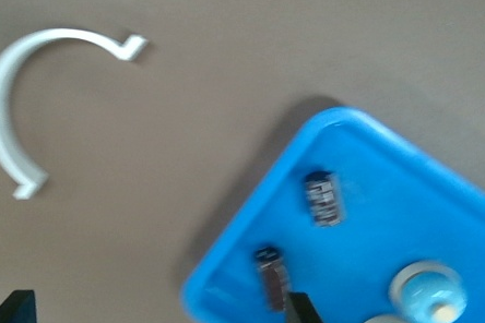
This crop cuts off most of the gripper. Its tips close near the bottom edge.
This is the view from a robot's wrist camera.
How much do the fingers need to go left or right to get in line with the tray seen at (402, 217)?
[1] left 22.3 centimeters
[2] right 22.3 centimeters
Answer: [2] right 22.3 centimeters
